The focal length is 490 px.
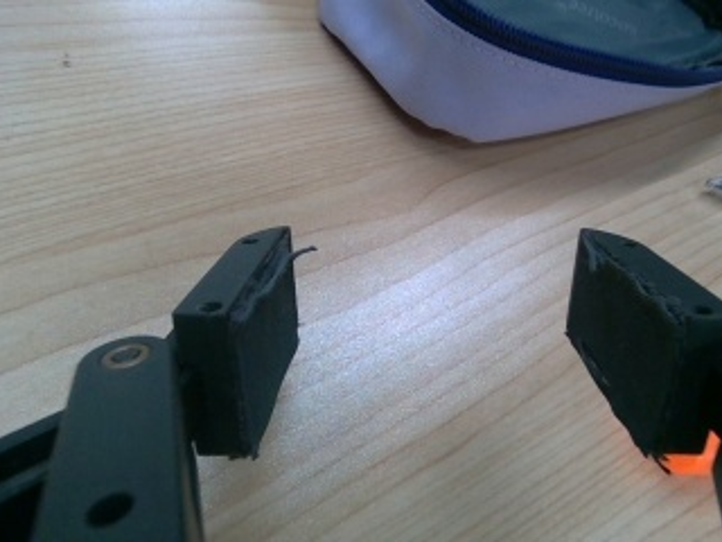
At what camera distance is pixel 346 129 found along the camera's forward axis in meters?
0.167

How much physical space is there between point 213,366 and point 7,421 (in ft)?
0.200

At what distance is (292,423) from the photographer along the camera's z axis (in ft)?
0.376

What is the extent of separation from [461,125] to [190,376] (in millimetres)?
120

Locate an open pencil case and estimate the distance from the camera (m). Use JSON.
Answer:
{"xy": [558, 57], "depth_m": 0.138}

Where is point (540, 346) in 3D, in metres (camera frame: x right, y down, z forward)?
(0.052, 0.022, 0.137)

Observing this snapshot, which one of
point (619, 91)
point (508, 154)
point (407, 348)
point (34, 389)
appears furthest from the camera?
point (508, 154)

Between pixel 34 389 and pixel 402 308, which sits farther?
pixel 402 308

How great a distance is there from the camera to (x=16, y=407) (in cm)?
10.7

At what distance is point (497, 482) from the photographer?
11.5cm

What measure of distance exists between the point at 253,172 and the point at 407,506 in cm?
10.1

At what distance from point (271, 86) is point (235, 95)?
1.3cm

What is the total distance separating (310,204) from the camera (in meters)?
0.147

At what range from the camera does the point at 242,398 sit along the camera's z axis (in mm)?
75

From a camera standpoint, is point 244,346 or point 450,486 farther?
point 450,486

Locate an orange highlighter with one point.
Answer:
(689,461)

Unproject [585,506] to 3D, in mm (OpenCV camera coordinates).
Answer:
(55, 58, 116)

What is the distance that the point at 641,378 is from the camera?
0.076 metres

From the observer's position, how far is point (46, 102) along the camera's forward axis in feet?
0.487
